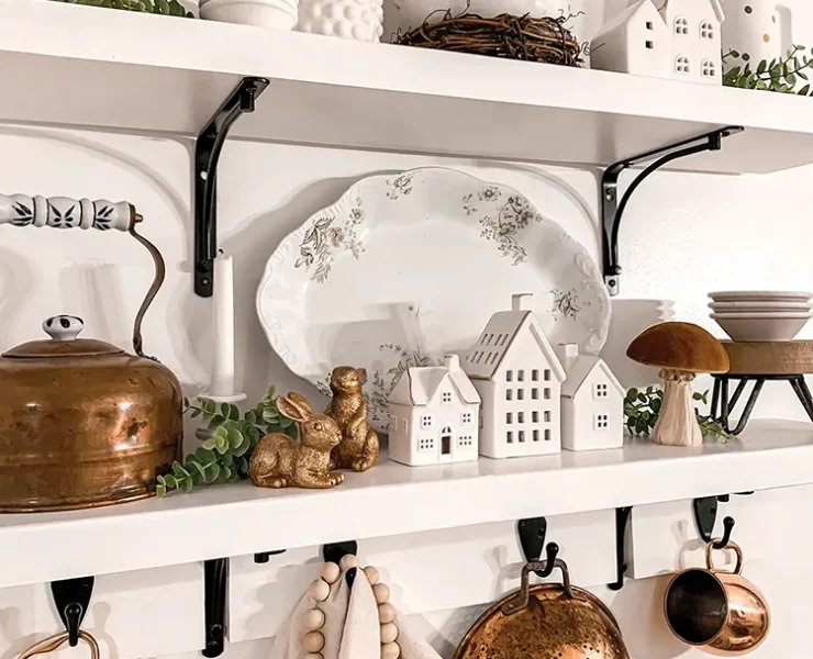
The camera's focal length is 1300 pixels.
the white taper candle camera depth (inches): 47.3
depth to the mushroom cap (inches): 50.3
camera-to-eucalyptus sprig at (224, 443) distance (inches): 44.4
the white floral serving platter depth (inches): 52.8
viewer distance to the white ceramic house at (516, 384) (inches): 48.6
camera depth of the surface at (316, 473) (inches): 44.0
